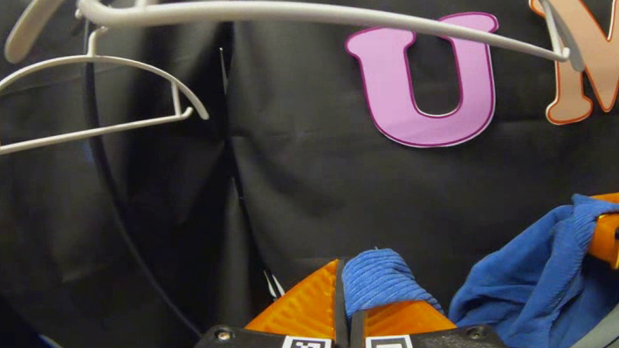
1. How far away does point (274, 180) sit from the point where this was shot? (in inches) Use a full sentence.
The distance between the lens and point (274, 180) is 26.4 inches.
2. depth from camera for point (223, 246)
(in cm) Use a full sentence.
From the lens, point (223, 246) is about 64.1 centimeters away.
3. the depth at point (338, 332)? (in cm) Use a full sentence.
The estimated depth of point (338, 332) from the camera is 8.2 centimeters.
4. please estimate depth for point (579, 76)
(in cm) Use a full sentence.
Point (579, 76) appears at a camera distance of 31.1 centimeters.
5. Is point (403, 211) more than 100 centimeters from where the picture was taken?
No.
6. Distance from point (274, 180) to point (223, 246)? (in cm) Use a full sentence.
Point (223, 246) and point (274, 180) are 22.8 centimeters apart.
